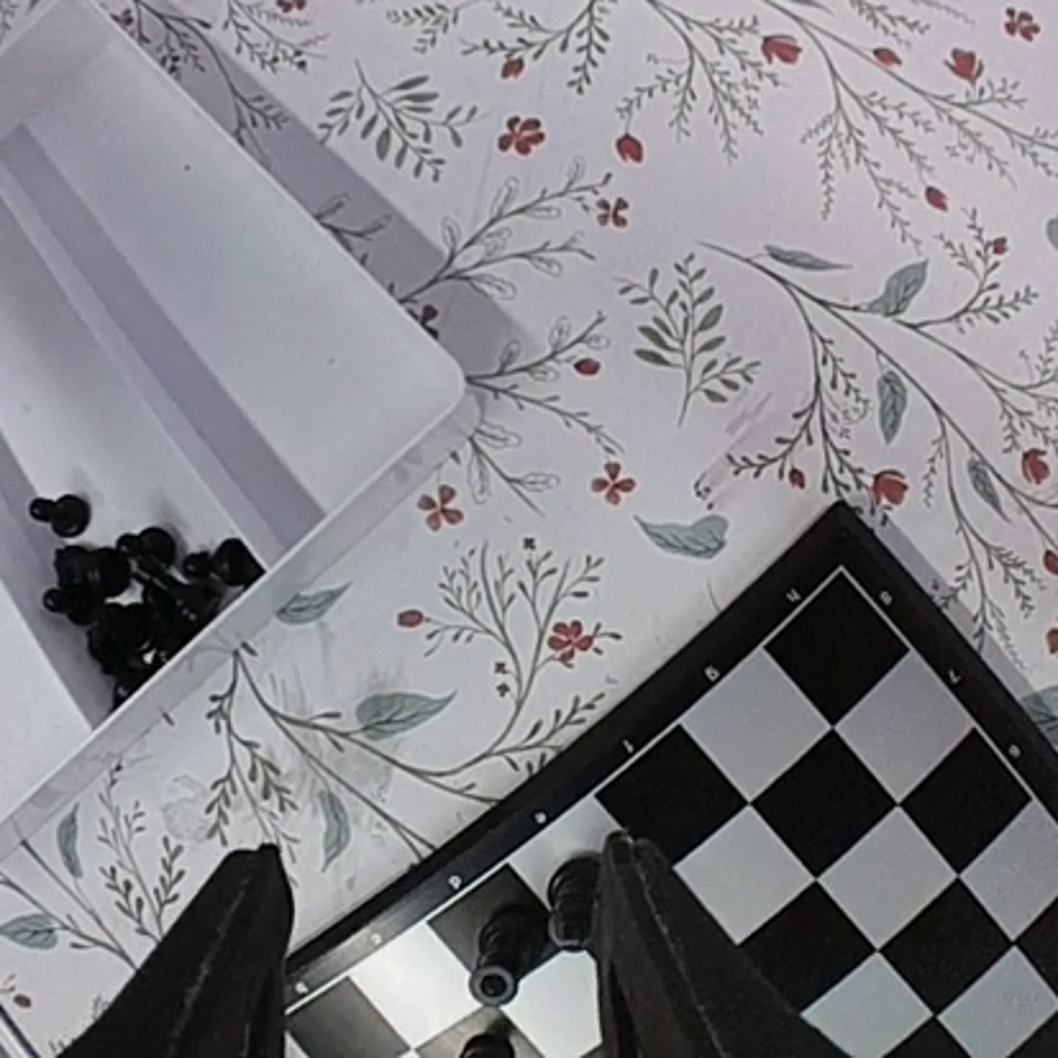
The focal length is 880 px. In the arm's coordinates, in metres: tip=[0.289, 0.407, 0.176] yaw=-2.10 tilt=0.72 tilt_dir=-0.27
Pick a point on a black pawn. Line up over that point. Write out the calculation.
Black pawn: pixel (516, 931)
Going straight down, the gripper lands at: (558, 751)
Gap right in the image ≈ -0.012 m
Gap up in the image ≈ -0.051 m
Image right, in the arm's axes = (cos(yaw), sin(yaw)) = (cos(-2.10), sin(-2.10)) = (-0.505, -0.863)
Image up, in the arm's axes = (-sin(yaw), cos(yaw)) = (0.863, -0.505)
Move = gap right × image right + gap up × image up = -0.012 × (-0.505, -0.863) + (-0.051) × (0.863, -0.505) = (-0.038, 0.036) m
Target = tip + move = (0.289, 0.407) + (-0.038, 0.036) = (0.251, 0.443) m
Length of the move = √((-0.038)² + 0.036²) = 0.052 m
Lined up before moving (within 0.02 m)? 0.052 ≥ 0.02, so no
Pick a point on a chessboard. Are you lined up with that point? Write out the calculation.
Chessboard: pixel (828, 764)
Going straight down, the gripper lands at: (558, 751)
Gap right in the image ≈ 0.077 m
Gap up in the image ≈ -0.009 m
Image right, in the arm's axes = (cos(yaw), sin(yaw)) = (cos(-2.10), sin(-2.10)) = (-0.505, -0.863)
Image up, in the arm's axes = (-sin(yaw), cos(yaw)) = (0.863, -0.505)
Move = gap right × image right + gap up × image up = 0.077 × (-0.505, -0.863) + (-0.009) × (0.863, -0.505) = (-0.047, -0.062) m
Target = tip + move = (0.289, 0.407) + (-0.047, -0.062) = (0.242, 0.345) m
Length of the move = √((-0.047)² + (-0.062)²) = 0.078 m
Lined up (within 0.02 m)? 0.078 ≥ 0.02, so no
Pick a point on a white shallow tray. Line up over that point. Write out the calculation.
White shallow tray: pixel (78, 290)
Going straight down, the gripper lands at: (558, 751)
Gap right in the image ≈ -0.176 m
Gap up in the image ≈ 0.169 m
Image right, in the arm's axes = (cos(yaw), sin(yaw)) = (cos(-2.10), sin(-2.10)) = (-0.505, -0.863)
Image up, in the arm's axes = (-sin(yaw), cos(yaw)) = (0.863, -0.505)
Move = gap right × image right + gap up × image up = -0.176 × (-0.505, -0.863) + 0.169 × (0.863, -0.505) = (0.235, 0.067) m
Target = tip + move = (0.289, 0.407) + (0.235, 0.067) = (0.524, 0.474) m
Length of the move = √(0.235² + 0.067²) = 0.244 m
Lined up before moving (within 0.02 m)? 0.244 ≥ 0.02, so no
